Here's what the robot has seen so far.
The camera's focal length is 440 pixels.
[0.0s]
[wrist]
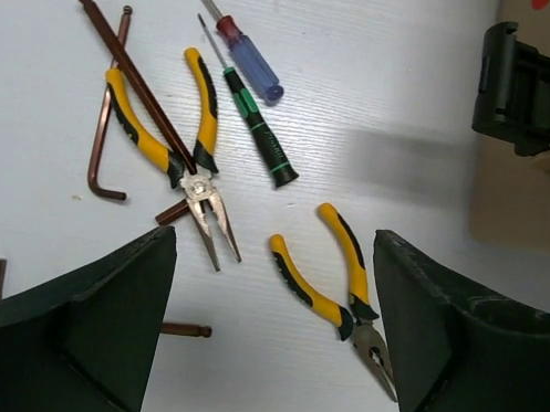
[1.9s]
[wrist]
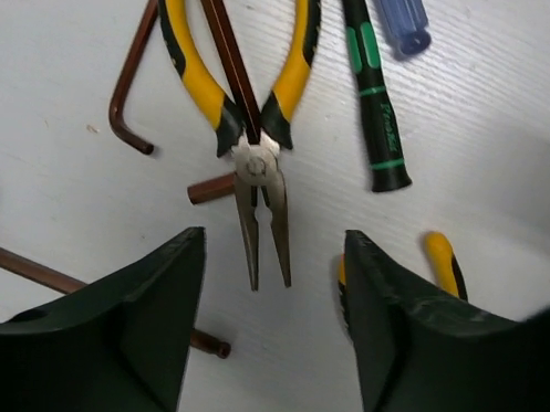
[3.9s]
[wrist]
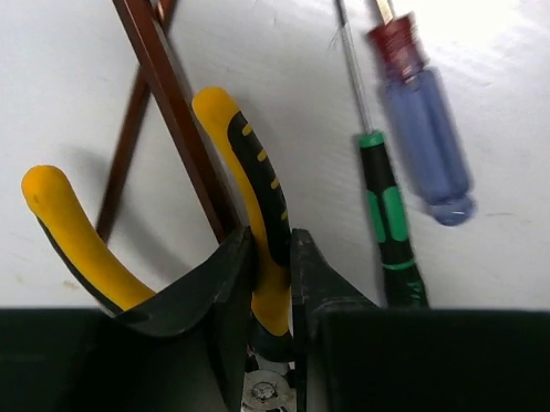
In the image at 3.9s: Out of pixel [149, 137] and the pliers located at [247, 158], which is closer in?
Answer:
the pliers located at [247, 158]
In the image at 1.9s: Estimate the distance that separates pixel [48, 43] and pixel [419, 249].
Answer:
21.7 centimeters
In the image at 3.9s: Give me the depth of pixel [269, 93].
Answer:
15.5 centimeters
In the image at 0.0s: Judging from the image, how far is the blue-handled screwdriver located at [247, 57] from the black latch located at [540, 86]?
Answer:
19.8 centimeters
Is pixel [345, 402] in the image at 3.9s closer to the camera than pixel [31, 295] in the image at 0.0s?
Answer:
yes
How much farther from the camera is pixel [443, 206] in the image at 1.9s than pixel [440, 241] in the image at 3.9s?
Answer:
4.9 centimeters
